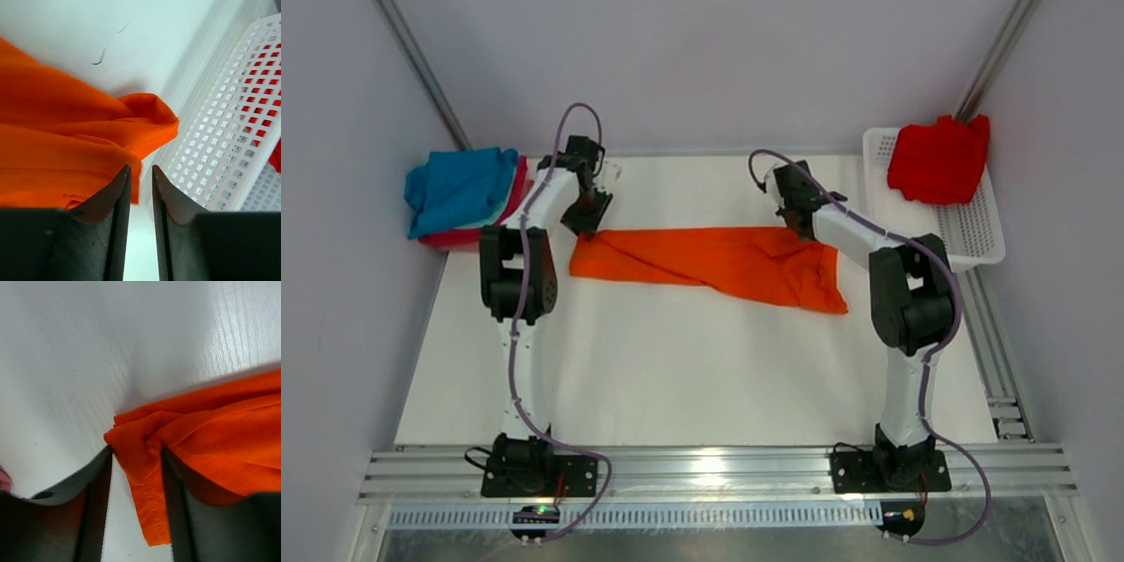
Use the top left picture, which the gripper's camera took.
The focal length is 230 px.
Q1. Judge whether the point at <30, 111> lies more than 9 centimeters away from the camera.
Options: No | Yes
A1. Yes

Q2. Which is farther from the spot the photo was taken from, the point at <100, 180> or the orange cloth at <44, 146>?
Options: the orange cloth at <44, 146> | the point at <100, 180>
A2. the point at <100, 180>

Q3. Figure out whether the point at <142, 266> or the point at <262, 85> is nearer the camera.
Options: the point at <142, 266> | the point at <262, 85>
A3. the point at <262, 85>

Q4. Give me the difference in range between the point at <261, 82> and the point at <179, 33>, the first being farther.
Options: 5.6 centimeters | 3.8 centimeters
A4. 3.8 centimeters

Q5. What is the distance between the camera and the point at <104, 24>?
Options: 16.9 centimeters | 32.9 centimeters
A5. 16.9 centimeters

